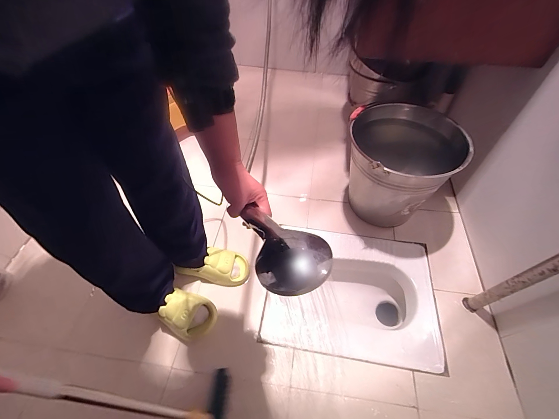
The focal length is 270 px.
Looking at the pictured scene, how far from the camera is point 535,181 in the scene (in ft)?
2.157

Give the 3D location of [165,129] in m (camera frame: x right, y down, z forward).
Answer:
(-0.220, -0.154, 0.517)

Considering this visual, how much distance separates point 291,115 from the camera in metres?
1.412

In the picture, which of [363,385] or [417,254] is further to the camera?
[417,254]

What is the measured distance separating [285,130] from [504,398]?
1.205 metres

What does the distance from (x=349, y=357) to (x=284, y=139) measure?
93.4cm

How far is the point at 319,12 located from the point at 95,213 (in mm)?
1611

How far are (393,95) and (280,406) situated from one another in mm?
1149

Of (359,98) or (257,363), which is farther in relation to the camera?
(359,98)

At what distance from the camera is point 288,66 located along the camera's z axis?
1638 millimetres

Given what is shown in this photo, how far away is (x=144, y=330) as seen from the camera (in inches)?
29.44

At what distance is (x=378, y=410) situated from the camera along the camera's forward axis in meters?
0.638

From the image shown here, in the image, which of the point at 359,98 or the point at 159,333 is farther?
the point at 359,98

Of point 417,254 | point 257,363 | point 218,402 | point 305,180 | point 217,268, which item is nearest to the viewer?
point 218,402

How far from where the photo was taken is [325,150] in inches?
47.79

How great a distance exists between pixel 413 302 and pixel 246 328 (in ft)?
1.675

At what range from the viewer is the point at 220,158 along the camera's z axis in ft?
1.295

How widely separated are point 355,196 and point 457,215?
0.396 metres

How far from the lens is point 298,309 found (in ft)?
2.540

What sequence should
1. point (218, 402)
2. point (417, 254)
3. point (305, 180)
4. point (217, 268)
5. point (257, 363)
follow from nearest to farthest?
point (218, 402)
point (257, 363)
point (217, 268)
point (417, 254)
point (305, 180)

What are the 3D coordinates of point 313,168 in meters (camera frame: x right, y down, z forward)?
(0.148, -0.176, 1.144)

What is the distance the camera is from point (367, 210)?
97.2 cm

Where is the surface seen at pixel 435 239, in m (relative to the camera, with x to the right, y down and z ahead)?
(0.559, 0.107, 0.948)
